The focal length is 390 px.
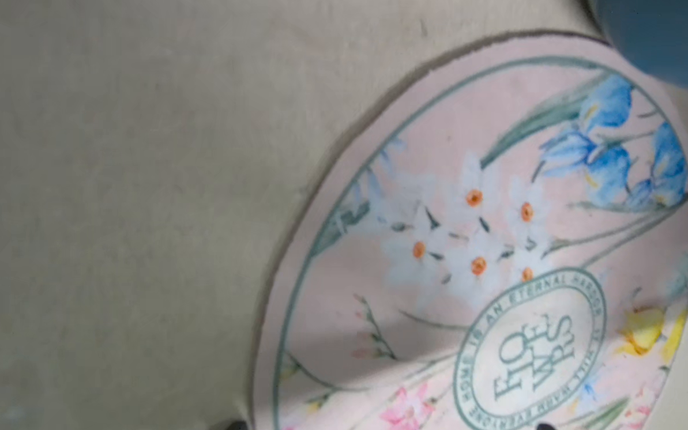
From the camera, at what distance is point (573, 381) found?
0.402 ft

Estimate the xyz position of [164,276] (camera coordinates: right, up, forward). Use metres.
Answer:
(-0.034, -0.012, 0.083)

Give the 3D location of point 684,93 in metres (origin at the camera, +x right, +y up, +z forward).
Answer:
(0.108, 0.036, 0.108)

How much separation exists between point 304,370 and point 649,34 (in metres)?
0.11

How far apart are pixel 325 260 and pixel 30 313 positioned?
53 mm

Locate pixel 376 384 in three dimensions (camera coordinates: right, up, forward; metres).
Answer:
(0.009, -0.042, 0.101)

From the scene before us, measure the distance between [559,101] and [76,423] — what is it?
12.9 centimetres

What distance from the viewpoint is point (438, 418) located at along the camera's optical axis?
0.11 m

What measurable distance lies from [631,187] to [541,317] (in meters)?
0.05

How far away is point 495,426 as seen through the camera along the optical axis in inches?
4.60

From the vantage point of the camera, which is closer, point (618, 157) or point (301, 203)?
point (301, 203)

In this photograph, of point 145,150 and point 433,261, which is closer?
point 145,150

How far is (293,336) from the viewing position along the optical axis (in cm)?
9.2

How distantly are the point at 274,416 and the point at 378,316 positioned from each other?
3.3 cm

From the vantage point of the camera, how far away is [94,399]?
8.4 cm

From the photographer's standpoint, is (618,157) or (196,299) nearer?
(196,299)

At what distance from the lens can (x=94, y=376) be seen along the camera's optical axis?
8.3 centimetres

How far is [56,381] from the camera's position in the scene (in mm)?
82

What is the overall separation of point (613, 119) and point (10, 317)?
145 mm

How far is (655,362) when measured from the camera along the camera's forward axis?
13.4cm

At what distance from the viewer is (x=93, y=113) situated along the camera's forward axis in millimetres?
74
